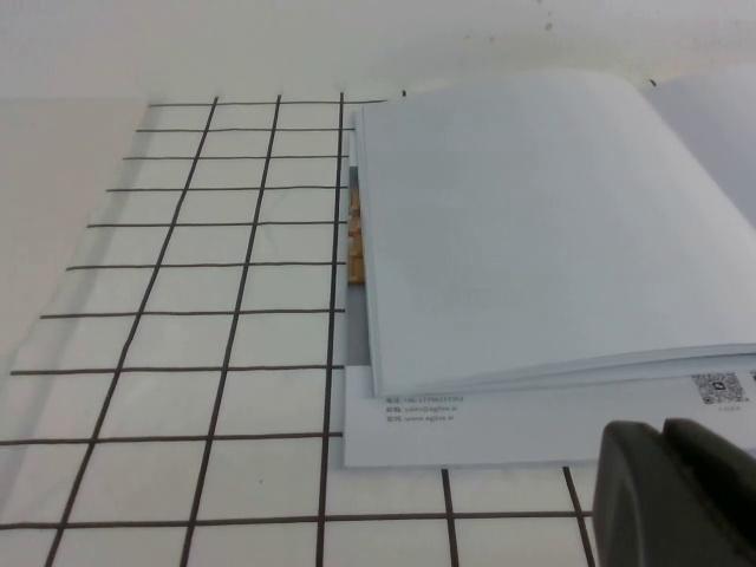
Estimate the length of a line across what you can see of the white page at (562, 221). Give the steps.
Physical span: about 21.5 cm
Opposite edges: (365, 245), (728, 202)
Span in the image = sqrt((728 - 365)^2 + (245 - 202)^2) = 366 px
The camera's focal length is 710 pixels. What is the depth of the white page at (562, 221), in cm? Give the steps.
Depth = focal length * physical span / span in the image = 710 * 21.5 / 366 = 41.7 cm
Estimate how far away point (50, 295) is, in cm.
40.2
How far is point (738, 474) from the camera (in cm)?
9.1
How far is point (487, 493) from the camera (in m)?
0.295
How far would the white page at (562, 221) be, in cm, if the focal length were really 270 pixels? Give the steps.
Depth = focal length * physical span / span in the image = 270 * 21.5 / 366 = 15.9 cm
